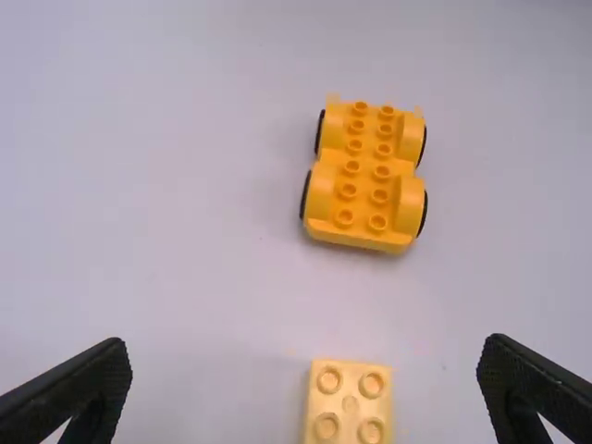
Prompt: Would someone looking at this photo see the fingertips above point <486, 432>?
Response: yes

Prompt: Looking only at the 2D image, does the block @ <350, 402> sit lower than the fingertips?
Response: yes

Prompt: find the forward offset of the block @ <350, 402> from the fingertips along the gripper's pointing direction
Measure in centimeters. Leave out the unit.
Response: 2.3

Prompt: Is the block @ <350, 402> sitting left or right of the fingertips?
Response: right

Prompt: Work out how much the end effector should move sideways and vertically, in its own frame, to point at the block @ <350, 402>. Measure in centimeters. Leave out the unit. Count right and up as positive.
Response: [1.7, -4.8]

